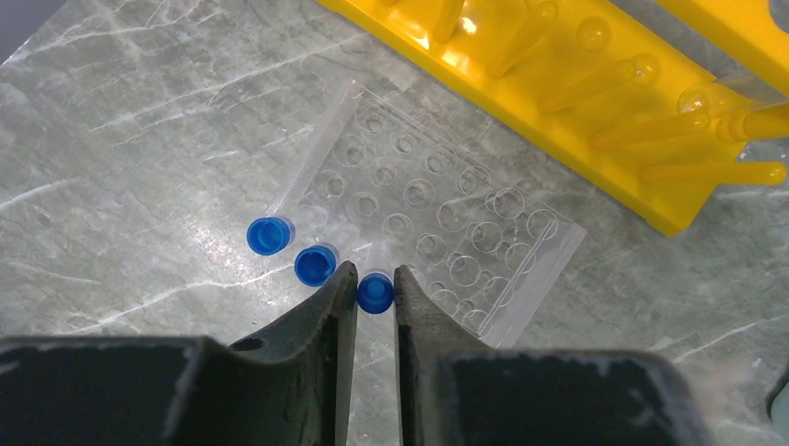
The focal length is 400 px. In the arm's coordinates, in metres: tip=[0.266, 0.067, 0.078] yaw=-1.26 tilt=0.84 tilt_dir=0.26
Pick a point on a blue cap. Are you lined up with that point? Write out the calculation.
Blue cap: pixel (375, 295)
Where the gripper would land if it went straight down: (377, 272)
Offset right in the image ≈ -0.001 m
Offset up in the image ≈ -0.004 m
Image right, in the arm's axes = (cos(yaw), sin(yaw)) = (cos(-1.26), sin(-1.26)) = (0.306, -0.952)
Image up, in the arm's axes = (-sin(yaw), cos(yaw)) = (0.952, 0.306)
Move = offset right * image right + offset up * image up = -0.001 * (0.306, -0.952) + (-0.004) * (0.952, 0.306) = (-0.004, 0.000) m
Target = tip + move = (0.266, 0.067) + (-0.004, 0.000) = (0.262, 0.067) m
Distance to move = sqrt((-0.004)^2 + 0.000^2) = 0.004 m
Lined up (within 0.02 m)? 0.004 < 0.02, so yes
